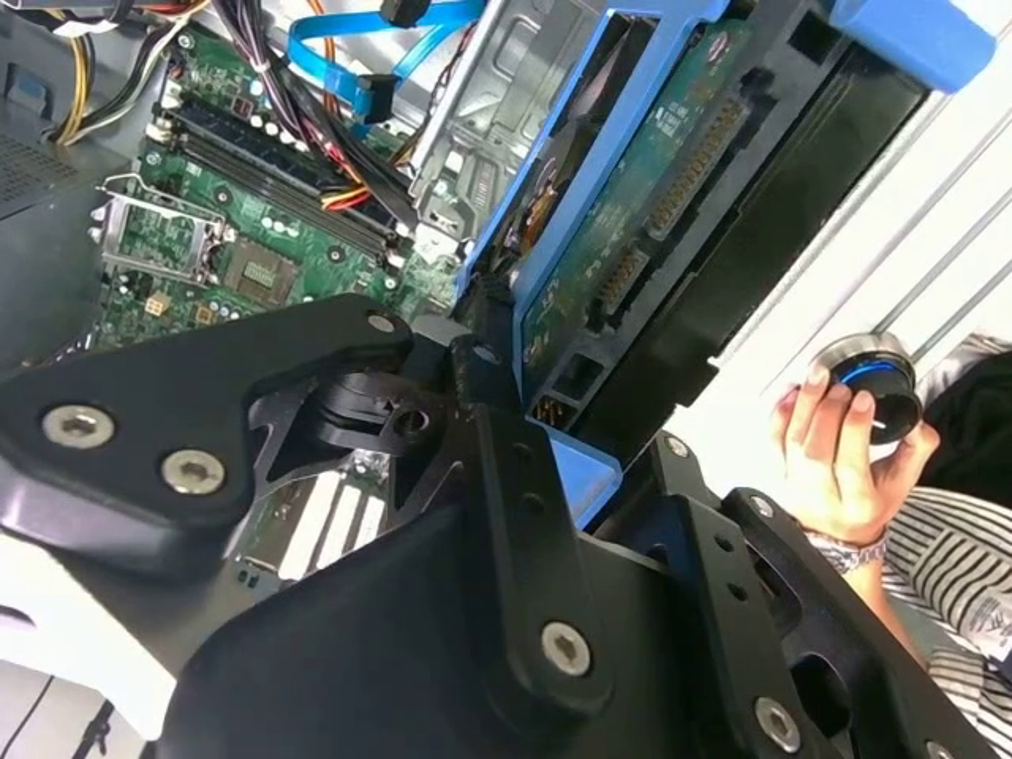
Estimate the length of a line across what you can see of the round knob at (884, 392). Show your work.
Physical span ~ 7.5 cm
Edge pixels: (843, 337), (911, 429)
Apparent span = sqrt((911 - 843)**2 + (429 - 337)**2) = 114 px
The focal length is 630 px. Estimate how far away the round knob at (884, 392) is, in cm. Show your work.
Distance = focal length * physical span / apparent span = 630 * 7.5 / 114 = 41.4 cm
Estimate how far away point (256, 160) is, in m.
0.350
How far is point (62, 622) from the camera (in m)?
0.062
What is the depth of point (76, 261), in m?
0.375
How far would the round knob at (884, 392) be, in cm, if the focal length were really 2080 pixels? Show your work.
Distance = focal length * physical span / apparent span = 2080 * 7.5 / 114 = 136.8 cm
